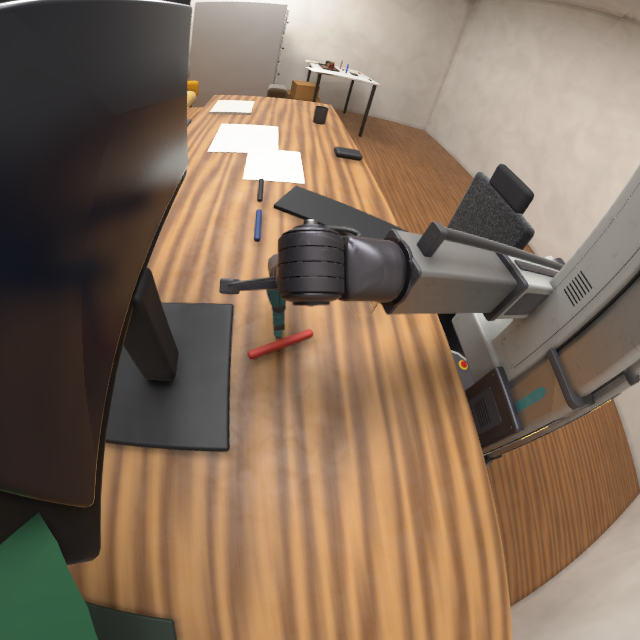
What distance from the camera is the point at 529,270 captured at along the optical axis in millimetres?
426

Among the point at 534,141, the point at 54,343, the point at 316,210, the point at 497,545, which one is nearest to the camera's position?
the point at 54,343

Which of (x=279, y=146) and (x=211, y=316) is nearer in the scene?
(x=211, y=316)

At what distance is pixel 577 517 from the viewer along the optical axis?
3.438 feet

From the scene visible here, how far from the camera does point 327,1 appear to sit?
263.1 centimetres

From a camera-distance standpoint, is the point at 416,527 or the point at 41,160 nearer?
the point at 41,160

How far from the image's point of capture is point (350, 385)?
0.526 meters

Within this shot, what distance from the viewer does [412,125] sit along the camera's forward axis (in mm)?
4497

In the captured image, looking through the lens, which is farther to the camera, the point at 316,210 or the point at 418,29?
the point at 418,29

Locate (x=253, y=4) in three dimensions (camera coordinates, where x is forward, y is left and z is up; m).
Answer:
(2.068, 0.768, 3.645)

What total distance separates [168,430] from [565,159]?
3.627m

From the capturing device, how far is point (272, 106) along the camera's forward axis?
4.769 feet

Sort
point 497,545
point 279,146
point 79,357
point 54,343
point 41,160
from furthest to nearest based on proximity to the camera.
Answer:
1. point 279,146
2. point 497,545
3. point 79,357
4. point 54,343
5. point 41,160

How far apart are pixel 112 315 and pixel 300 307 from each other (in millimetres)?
419

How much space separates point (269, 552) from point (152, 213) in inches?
18.29

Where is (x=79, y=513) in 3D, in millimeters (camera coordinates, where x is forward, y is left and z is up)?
(137, 173, -140)

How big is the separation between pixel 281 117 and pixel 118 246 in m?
1.499

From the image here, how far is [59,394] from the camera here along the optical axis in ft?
0.421

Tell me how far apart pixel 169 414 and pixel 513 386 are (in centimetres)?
64.3

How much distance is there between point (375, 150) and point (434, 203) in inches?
45.40

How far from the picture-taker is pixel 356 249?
0.301 metres

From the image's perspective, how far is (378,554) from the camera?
35.7 cm

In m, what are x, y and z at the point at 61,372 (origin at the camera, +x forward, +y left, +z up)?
(0.133, 0.155, -0.031)
